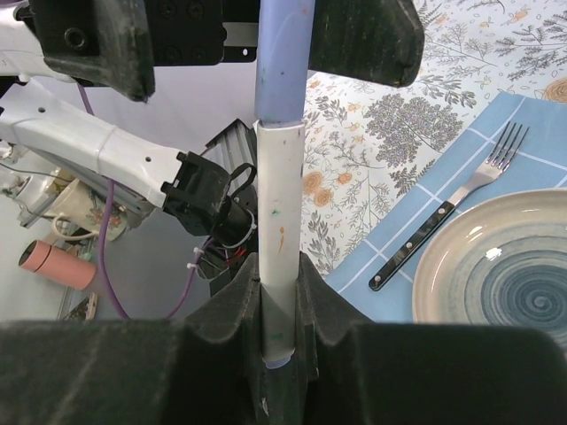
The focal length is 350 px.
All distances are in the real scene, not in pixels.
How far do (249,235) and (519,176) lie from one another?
329 millimetres

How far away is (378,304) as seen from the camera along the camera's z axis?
0.340 m

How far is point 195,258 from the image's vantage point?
1.859ft

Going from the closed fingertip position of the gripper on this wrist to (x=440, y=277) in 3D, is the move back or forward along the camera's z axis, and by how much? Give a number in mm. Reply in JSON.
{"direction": "forward", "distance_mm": 159}

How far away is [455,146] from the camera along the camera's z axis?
1.232ft

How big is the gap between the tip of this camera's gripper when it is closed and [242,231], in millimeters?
349

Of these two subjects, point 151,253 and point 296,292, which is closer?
point 296,292

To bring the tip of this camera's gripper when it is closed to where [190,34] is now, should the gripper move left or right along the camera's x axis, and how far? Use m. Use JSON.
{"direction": "left", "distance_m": 0.034}

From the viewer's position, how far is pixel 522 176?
1.061ft

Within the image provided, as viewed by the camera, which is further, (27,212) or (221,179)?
(27,212)

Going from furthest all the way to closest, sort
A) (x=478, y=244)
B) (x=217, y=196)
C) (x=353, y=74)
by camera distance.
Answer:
(x=217, y=196), (x=478, y=244), (x=353, y=74)

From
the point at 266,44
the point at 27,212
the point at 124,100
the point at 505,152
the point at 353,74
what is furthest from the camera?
the point at 27,212

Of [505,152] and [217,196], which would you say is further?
[217,196]

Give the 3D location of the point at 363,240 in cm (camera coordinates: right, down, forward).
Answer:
(8.8, 2.7, 38.6)

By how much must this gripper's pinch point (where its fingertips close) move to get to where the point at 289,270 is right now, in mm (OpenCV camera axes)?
(3, -3, -44)

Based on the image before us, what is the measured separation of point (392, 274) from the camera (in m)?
0.346

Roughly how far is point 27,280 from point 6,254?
0.277 metres

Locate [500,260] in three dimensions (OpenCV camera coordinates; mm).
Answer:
(181, 37, 289)

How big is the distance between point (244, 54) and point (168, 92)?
0.577 m

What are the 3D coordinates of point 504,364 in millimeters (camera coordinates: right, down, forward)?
(20, 14, 32)

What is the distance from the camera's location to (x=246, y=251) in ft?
1.637

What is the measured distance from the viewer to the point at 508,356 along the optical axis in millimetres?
32

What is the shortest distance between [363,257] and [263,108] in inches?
12.36

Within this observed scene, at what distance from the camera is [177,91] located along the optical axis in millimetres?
666

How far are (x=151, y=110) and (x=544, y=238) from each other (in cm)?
65.6

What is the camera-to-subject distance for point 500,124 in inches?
14.19

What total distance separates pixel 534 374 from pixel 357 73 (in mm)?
85
